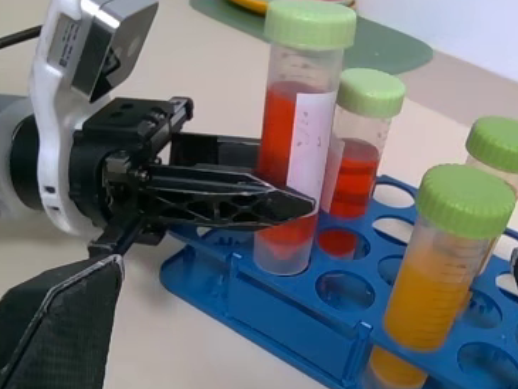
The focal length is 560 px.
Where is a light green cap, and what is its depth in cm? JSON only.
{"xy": [467, 202], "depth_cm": 19.6}
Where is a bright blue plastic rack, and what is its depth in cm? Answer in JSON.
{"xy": [317, 318], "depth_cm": 26.8}
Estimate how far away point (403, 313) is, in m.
0.234
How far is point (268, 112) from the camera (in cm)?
23.7
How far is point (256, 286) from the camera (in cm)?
28.0
